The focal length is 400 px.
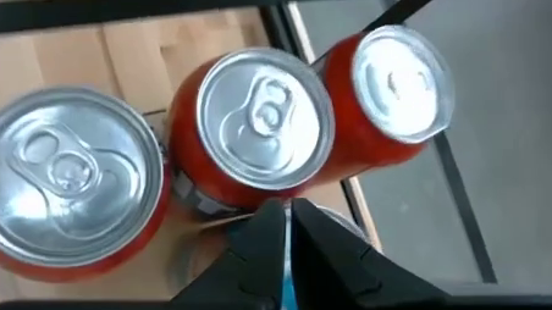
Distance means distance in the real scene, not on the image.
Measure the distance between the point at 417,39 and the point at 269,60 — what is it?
0.078 meters

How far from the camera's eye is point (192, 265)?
0.795 feet

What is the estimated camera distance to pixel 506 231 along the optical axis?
1.616m

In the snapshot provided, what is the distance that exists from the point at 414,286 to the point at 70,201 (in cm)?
9.5

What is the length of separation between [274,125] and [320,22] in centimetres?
143.0

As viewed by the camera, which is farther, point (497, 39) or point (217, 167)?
point (497, 39)

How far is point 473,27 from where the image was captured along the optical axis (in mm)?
1800

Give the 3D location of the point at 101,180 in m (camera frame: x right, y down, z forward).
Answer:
(-0.052, 0.008, 0.116)

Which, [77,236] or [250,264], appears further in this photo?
[77,236]

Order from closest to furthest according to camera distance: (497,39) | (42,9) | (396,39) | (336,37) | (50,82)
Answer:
(42,9)
(396,39)
(50,82)
(336,37)
(497,39)

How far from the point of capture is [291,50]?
1.140 feet

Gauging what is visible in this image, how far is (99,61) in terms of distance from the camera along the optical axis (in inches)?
11.23

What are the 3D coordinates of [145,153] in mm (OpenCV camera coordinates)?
(-41, -1, 124)

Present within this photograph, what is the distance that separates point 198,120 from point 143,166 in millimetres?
24

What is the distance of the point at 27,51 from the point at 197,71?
0.193 metres

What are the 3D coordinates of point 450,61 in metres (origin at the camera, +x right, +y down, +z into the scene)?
(0.728, -0.393, 1.692)

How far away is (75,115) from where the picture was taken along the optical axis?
0.117 m

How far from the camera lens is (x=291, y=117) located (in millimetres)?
149

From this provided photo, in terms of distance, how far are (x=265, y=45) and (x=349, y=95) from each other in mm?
201

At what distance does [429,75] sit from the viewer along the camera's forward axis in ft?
0.603

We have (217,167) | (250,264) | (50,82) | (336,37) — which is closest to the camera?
(250,264)

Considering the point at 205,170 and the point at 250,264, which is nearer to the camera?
the point at 250,264

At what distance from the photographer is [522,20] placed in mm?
1956
